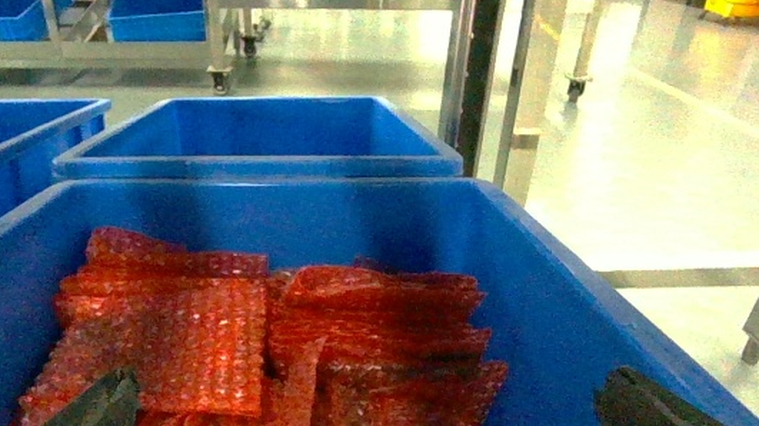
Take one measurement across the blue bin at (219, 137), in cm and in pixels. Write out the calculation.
True size: about 34.4 cm
Edges: (93, 139), (433, 135)
Apparent size = sqrt((433 - 93)^2 + (139 - 135)^2) = 340 px
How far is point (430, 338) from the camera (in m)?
0.371
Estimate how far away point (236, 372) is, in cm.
32.3
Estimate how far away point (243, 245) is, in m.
0.471
